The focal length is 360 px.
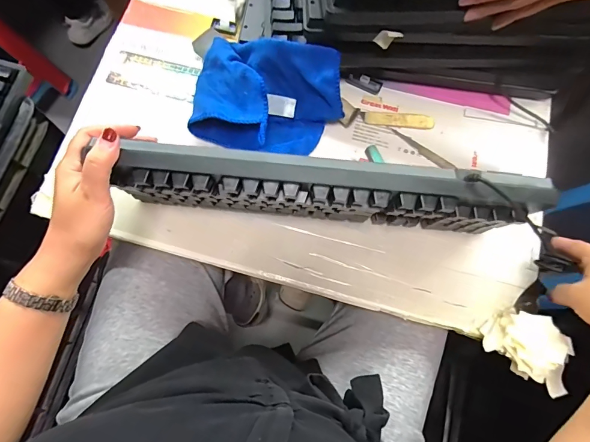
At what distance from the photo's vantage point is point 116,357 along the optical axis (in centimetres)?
44.6

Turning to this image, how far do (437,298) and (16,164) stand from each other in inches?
22.00

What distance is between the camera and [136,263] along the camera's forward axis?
0.479 m

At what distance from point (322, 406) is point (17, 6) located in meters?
1.430

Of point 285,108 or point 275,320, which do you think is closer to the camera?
point 285,108

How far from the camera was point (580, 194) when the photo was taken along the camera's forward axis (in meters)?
0.895

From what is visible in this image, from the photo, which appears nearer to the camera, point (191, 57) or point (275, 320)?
point (191, 57)

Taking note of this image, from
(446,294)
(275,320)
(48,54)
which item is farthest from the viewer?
(48,54)

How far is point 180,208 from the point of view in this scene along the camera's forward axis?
46.1 centimetres

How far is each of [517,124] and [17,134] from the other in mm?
658

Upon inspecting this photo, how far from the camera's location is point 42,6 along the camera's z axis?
46.52 inches

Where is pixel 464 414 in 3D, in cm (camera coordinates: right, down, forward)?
(31.7, 36.1, 67.0)

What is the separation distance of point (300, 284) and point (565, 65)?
0.446 metres

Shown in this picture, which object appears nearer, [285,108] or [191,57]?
[285,108]

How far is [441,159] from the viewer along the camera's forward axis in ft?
1.591

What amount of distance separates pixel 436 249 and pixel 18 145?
54.3 centimetres

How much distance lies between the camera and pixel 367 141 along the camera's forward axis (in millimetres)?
490

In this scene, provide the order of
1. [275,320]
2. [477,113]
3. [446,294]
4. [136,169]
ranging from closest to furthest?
[136,169], [446,294], [477,113], [275,320]

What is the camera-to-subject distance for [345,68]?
1.646 ft

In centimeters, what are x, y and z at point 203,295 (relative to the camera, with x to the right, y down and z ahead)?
(-13.1, 10.7, 51.8)

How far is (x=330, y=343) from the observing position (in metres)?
0.507

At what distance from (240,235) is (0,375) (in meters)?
0.262

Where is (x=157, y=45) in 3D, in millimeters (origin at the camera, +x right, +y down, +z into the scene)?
(-201, -257, 525)
